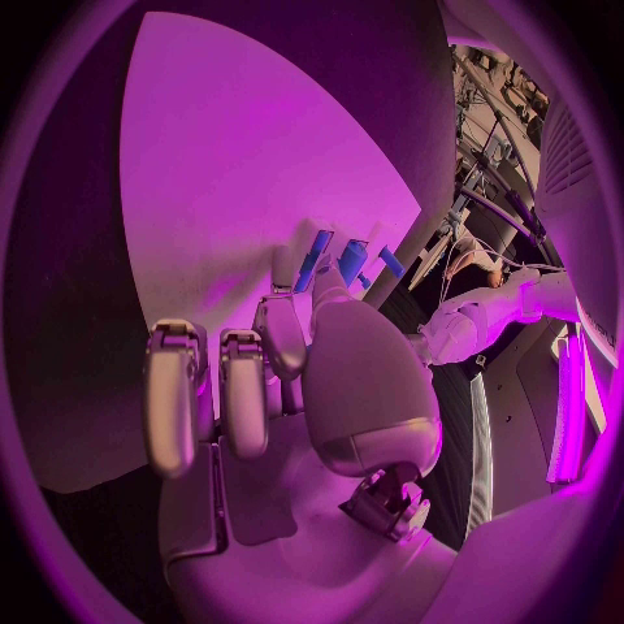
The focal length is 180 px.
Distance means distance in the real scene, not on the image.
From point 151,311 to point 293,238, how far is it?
10.3cm

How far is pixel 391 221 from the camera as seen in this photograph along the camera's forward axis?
21.9cm

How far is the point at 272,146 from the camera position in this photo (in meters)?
0.072

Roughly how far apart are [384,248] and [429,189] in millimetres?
149

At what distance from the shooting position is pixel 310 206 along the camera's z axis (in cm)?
11.5

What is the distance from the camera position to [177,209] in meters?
0.062

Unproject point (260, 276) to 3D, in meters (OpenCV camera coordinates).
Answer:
(-0.035, -0.021, 0.129)

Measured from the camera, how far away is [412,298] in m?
2.301

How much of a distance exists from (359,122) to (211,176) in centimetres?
9.9

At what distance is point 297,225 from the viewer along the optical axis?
0.391 feet

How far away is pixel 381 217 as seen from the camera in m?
0.192

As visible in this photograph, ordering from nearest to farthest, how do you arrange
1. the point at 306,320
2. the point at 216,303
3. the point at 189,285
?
the point at 189,285, the point at 216,303, the point at 306,320

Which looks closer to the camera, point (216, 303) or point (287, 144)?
point (287, 144)

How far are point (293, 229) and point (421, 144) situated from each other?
18.8cm

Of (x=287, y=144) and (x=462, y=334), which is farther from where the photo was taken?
(x=462, y=334)

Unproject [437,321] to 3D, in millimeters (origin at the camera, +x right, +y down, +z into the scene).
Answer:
(291, 20, 325)

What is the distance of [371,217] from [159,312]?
0.671 ft

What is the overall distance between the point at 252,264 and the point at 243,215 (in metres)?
0.033

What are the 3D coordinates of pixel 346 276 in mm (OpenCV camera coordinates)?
(37, -26, 160)

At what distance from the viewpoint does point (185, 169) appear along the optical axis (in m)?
0.054

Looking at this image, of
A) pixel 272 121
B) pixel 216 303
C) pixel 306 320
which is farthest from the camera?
pixel 306 320

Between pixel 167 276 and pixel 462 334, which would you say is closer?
pixel 167 276

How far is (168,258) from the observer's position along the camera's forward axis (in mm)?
71
